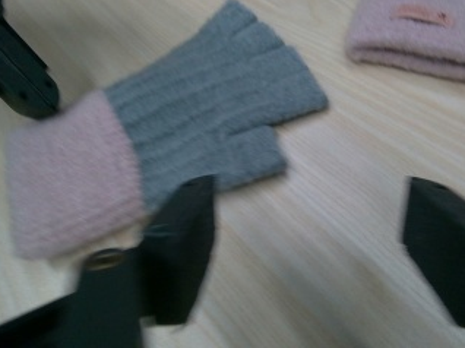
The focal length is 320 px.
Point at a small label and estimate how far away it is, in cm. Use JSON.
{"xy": [414, 12], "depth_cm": 16.7}
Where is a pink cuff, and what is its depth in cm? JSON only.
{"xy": [70, 168], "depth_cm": 14.7}
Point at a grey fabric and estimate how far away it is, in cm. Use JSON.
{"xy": [230, 85], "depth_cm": 17.3}
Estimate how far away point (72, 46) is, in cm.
20.9
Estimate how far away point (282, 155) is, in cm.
15.0
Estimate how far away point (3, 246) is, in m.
0.14
